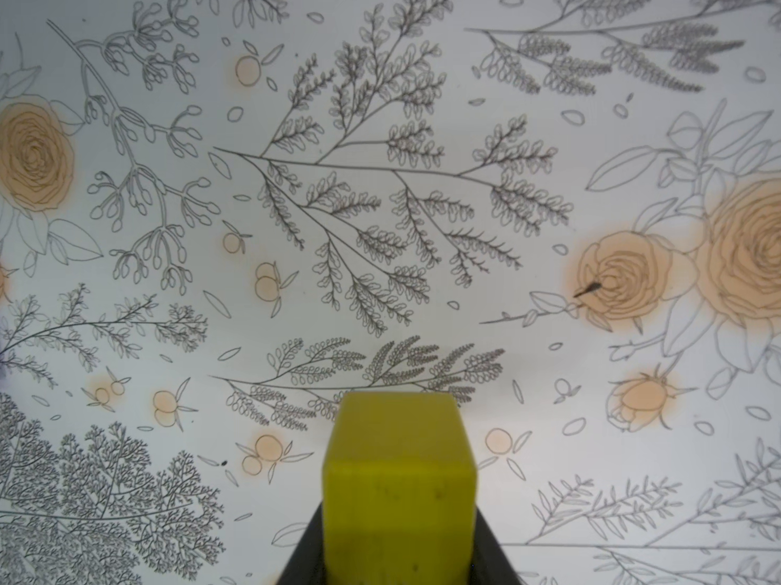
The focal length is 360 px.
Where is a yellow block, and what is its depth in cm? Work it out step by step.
Pixel: (397, 467)
Endpoints: (323, 511), (474, 511)
Size in pixels = 474 - 323 = 151 px
Physical size: about 3.0 cm
Distance = focal length * physical size / size in pixels = 360 * 3.0 / 151 = 7.2 cm
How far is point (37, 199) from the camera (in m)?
0.143
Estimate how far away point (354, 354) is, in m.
0.131
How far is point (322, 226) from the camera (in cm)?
12.6
